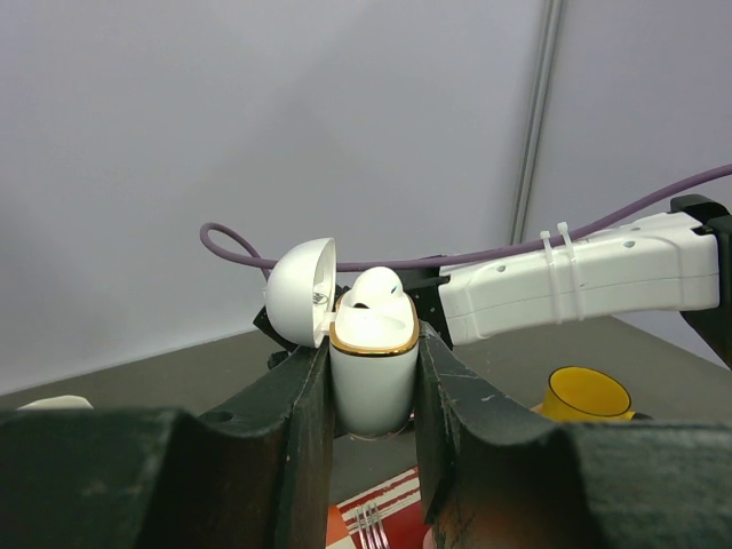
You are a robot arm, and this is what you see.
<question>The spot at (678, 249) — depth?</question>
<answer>28.0cm or so.</answer>
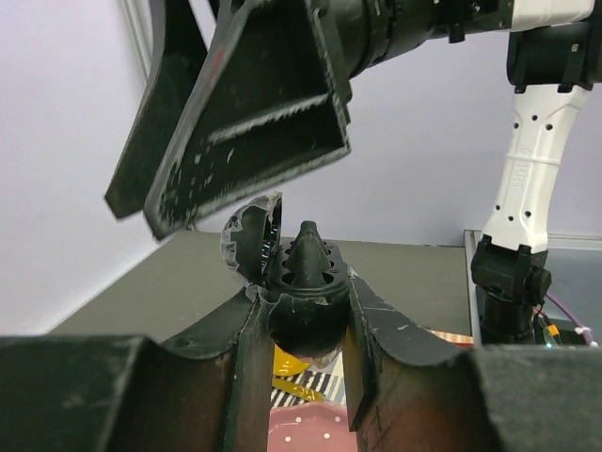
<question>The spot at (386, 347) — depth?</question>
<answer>7.1cm or so.</answer>
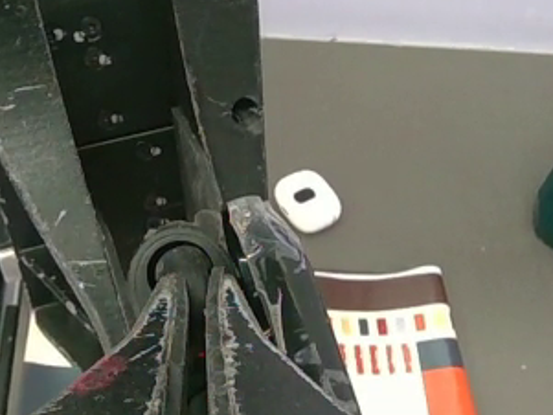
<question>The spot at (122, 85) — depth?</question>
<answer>18.7cm or so.</answer>
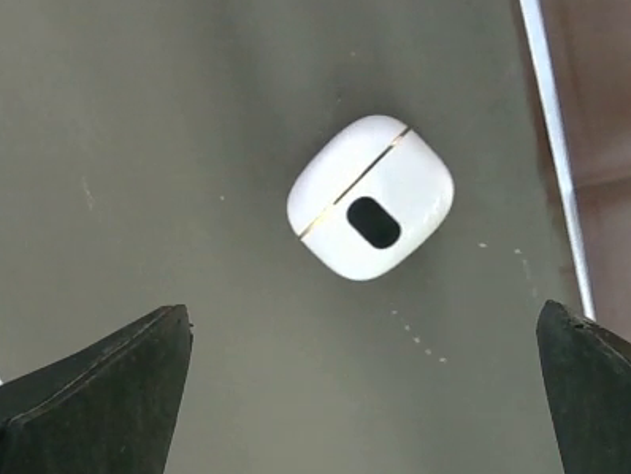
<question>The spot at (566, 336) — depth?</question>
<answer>12.4cm or so.</answer>
